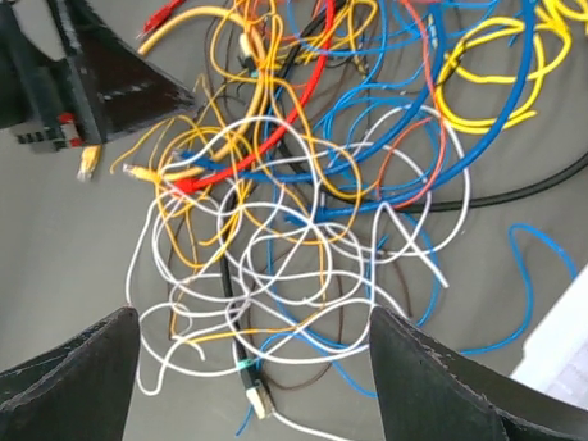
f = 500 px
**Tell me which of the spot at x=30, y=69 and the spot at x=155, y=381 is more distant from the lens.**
The spot at x=155, y=381, it's more distant.

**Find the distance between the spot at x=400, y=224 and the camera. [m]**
The camera is 0.347 m from the spot at x=400, y=224.

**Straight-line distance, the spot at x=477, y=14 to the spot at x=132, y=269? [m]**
It comes to 0.335 m.

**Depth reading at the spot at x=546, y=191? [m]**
That's 0.325 m.

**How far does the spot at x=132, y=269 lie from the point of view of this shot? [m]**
The depth is 0.431 m.

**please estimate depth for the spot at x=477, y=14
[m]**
0.367 m from the camera.

